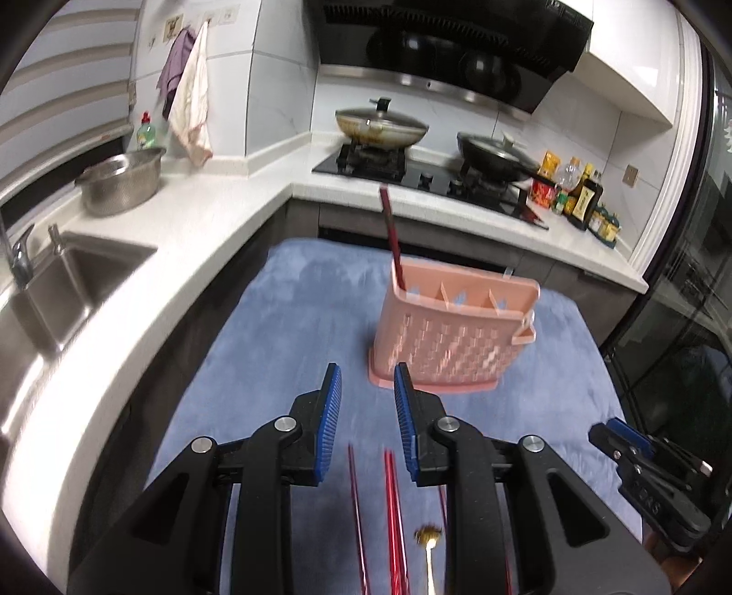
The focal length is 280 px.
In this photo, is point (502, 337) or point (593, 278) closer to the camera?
point (502, 337)

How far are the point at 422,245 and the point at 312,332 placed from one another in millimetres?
477

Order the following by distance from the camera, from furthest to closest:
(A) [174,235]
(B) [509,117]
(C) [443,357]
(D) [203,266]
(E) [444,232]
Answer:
1. (B) [509,117]
2. (E) [444,232]
3. (A) [174,235]
4. (D) [203,266]
5. (C) [443,357]

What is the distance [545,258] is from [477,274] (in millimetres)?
596

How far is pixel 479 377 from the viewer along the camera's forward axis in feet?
1.085

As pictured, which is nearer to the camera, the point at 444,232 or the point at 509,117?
the point at 444,232

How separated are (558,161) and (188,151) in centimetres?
144.9

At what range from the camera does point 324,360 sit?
0.356 metres

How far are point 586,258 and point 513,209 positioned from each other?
0.294 meters

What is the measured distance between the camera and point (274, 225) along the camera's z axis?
657 mm

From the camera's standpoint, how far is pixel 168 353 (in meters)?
0.326

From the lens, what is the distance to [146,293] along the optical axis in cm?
30.0

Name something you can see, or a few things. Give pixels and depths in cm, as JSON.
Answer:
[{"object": "caddy", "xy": [451, 327], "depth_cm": 26.6}]

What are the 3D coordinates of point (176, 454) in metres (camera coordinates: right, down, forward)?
(-0.210, 0.173, 0.221)

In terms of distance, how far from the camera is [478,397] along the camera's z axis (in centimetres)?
34.2

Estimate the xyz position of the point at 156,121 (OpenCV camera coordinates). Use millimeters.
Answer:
(-633, -526, 540)

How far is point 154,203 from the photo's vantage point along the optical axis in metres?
0.506

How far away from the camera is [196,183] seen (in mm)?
607
